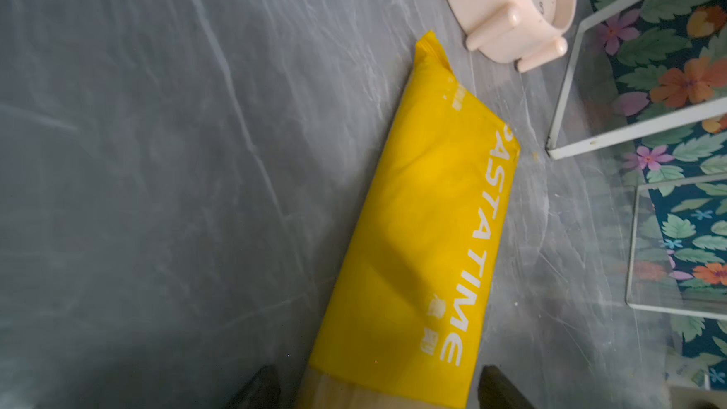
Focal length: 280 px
EE-frame delta to the yellow packet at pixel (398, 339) (mm; positive means right and up and forward): (+7, +5, +14)
